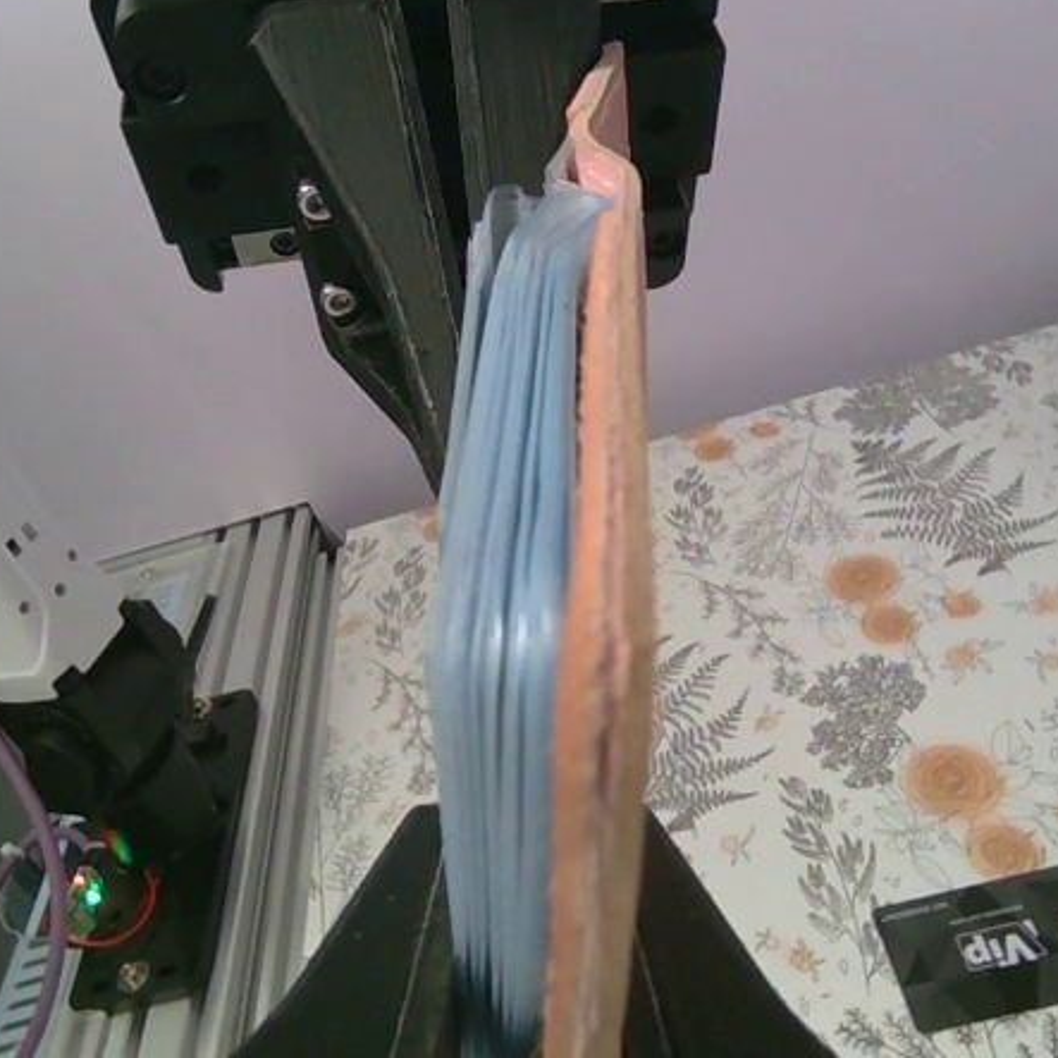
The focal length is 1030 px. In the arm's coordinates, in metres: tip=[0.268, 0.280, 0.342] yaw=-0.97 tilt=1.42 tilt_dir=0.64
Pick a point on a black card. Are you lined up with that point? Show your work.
Black card: at (1006, 949)
Where the gripper would land if lowered straight down: below the image
Gap right in the image ≈ 0.102 m
Gap up in the image ≈ 0.176 m
Image right, in the arm's axes = (cos(yaw), sin(yaw)) = (cos(-0.97), sin(-0.97)) = (0.565, -0.825)
Image up, in the arm's axes = (-sin(yaw), cos(yaw)) = (0.825, 0.565)
Move = gap right × image right + gap up × image up = 0.102 × (0.565, -0.825) + 0.176 × (0.825, 0.565) = (0.203, 0.015) m
New position = tip + move = (0.268, 0.280) + (0.203, 0.015) = (0.471, 0.295) m
Length of the move = √(0.203² + 0.015²) = 0.204 m
Lined up (within 0.02 m)? 0.204 ≥ 0.02, so no
